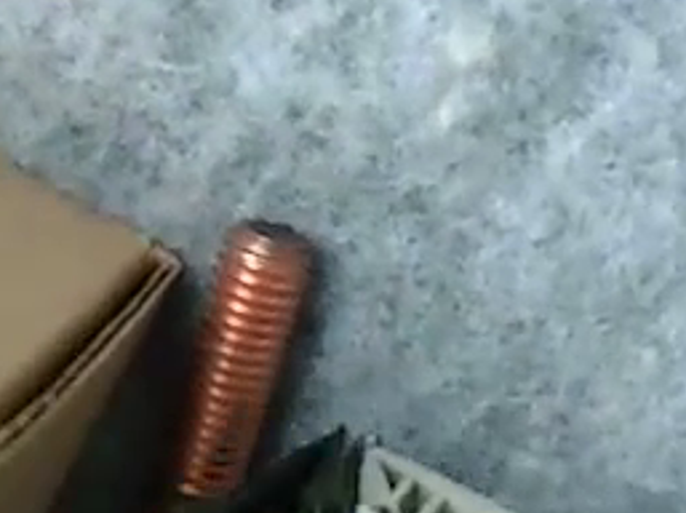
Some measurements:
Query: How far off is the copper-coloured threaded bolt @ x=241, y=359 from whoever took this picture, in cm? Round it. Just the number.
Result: 12
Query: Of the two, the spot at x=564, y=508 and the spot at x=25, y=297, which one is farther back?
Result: spot at x=564, y=508
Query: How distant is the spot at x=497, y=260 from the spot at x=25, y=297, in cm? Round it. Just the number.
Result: 5
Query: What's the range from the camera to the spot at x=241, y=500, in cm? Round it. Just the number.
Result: 12
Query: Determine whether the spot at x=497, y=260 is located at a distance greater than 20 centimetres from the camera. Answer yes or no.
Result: No.
